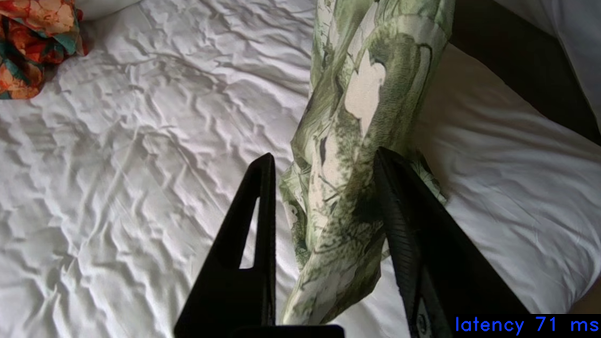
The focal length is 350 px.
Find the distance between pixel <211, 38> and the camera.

about 75.4 centimetres

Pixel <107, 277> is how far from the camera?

about 52.0 centimetres

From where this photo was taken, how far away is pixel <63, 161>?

about 62.1 centimetres

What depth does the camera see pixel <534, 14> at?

about 107.2 centimetres

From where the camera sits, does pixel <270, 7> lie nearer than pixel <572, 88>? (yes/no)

yes

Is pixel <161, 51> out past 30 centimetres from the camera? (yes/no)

yes

